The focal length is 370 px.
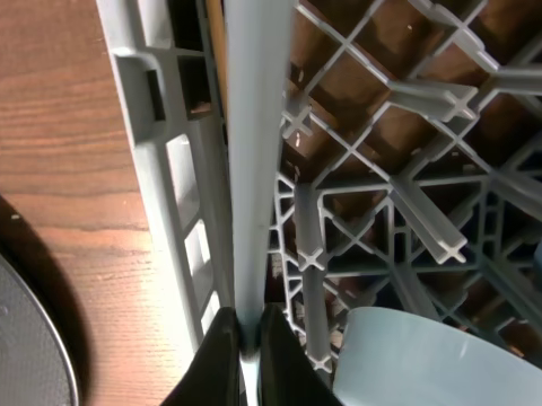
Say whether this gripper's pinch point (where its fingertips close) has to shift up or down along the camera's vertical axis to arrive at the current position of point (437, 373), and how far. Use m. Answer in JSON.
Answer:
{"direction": "down", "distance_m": 0.034}

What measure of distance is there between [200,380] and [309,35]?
18.4 centimetres

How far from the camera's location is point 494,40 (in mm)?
192

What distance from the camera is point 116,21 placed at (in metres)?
0.113

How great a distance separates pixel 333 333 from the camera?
0.814ft

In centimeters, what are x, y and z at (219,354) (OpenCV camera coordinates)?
(-1.0, 2.9, 7.0)

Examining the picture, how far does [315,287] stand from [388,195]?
0.066m

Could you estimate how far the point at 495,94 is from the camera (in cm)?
18.9

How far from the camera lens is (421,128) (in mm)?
208

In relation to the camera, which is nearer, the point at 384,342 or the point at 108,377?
the point at 384,342

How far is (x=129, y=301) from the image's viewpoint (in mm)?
273

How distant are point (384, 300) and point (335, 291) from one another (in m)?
0.033

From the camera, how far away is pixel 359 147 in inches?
8.37

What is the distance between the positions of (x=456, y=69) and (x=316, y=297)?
142mm

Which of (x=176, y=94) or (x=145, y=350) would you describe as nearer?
(x=176, y=94)

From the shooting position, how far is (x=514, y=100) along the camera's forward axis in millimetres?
198

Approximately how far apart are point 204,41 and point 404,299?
17.2cm

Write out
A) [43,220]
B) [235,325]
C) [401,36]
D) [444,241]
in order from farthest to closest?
[43,220] → [401,36] → [444,241] → [235,325]

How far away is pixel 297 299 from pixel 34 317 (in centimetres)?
20.9

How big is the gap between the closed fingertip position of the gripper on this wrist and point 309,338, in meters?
0.086

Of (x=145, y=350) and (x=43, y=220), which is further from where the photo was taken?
(x=145, y=350)

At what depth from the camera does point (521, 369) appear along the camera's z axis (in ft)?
0.469

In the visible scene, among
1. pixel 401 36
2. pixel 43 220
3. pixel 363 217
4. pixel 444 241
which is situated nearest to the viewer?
pixel 444 241

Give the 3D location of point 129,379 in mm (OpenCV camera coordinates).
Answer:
(-119, 149, 301)

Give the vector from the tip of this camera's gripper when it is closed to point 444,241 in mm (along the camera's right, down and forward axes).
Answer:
(70, -20, 45)

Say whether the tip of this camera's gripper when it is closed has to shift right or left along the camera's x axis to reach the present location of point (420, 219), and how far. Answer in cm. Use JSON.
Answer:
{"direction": "right", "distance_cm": 6.9}

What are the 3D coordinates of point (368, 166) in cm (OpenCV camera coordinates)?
(5.4, -2.0, 20.5)
